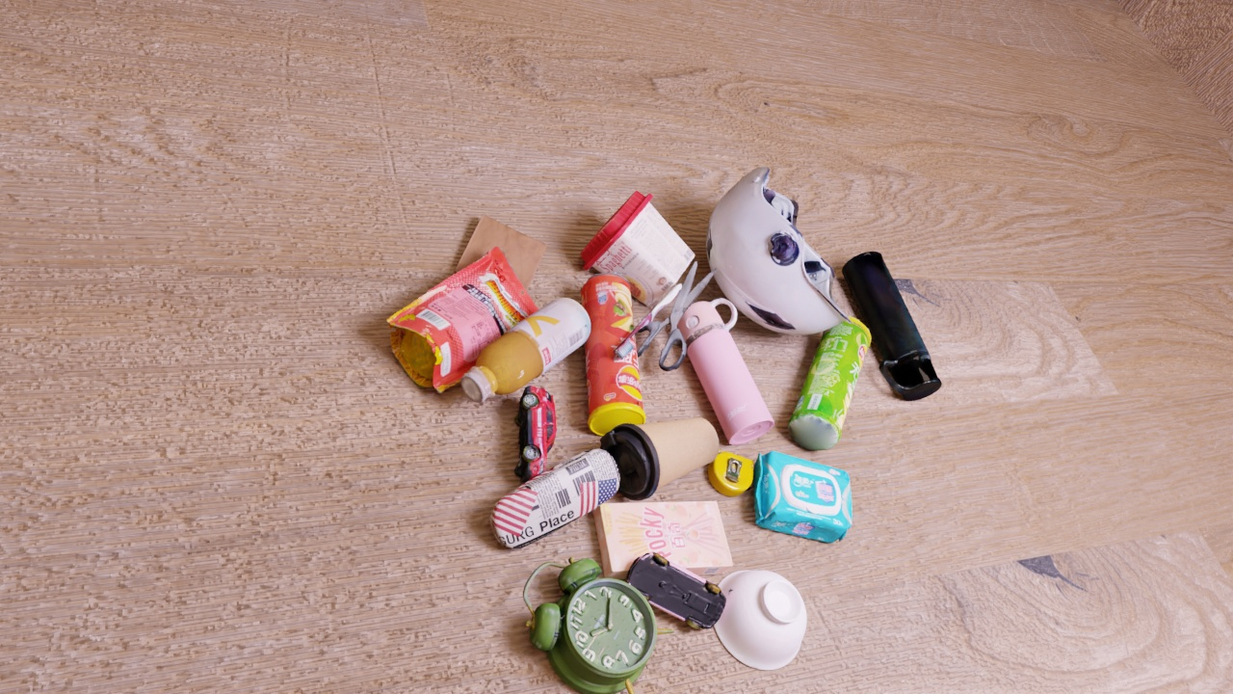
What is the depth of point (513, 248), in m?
1.192
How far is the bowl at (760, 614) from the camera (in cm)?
101.3
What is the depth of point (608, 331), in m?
1.105
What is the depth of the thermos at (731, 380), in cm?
119.3
